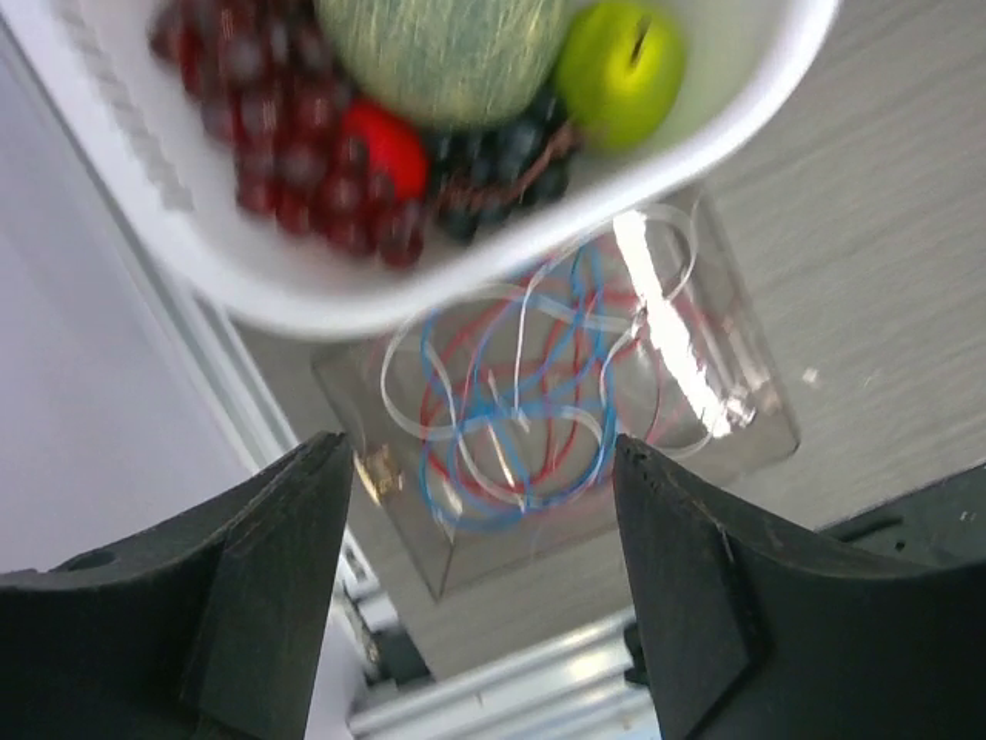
Prompt: Figure out whether the basket near column 131, row 119 lies left or right of the hand.
Response: Left.

Prompt: how far forward must the claw go to be level with the basket near column 131, row 119
(Unit: mm)
Response: 153 millimetres.

Prompt: How far left/right must the TCP travel to sit in line with the green striped melon near column 447, row 62? (Unit: mm)
Response: Left: 15 millimetres.

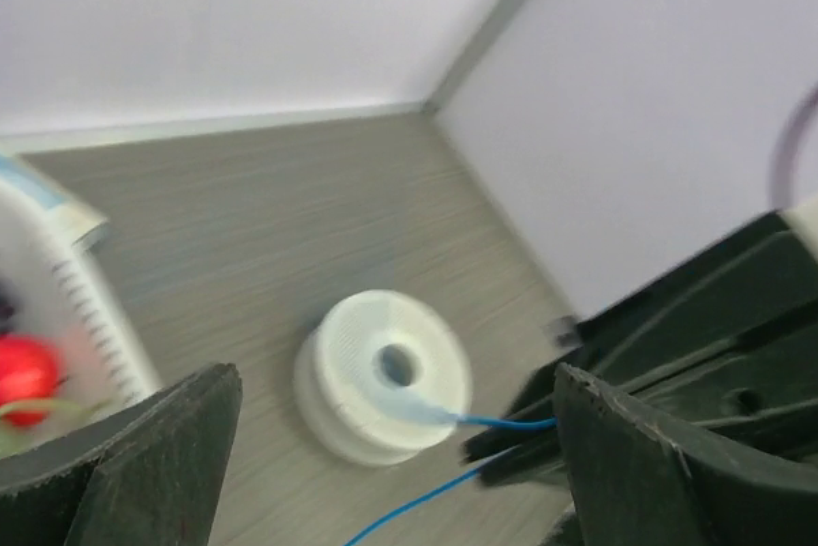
Prompt: Figure out whether the basket near column 67, row 305 lies left or right of the hand.
Response: Left.

Prompt: how far forward must the claw go to be level with the basket near column 67, row 305
(Unit: mm)
Response: 185 millimetres.

